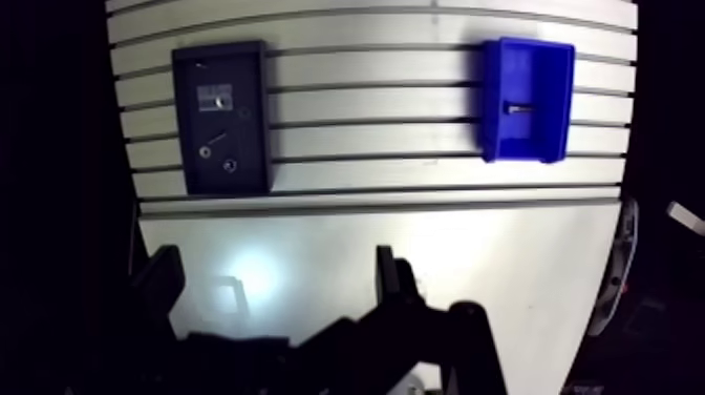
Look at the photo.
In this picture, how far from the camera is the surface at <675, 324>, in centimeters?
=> approx. 179.7 cm
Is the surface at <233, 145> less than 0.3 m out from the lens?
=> no
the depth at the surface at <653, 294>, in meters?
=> approx. 1.776 m
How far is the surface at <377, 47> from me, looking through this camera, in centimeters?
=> approx. 49.8 cm
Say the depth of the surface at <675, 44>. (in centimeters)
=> approx. 109.8 cm
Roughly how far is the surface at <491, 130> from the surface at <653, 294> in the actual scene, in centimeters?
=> approx. 211.2 cm
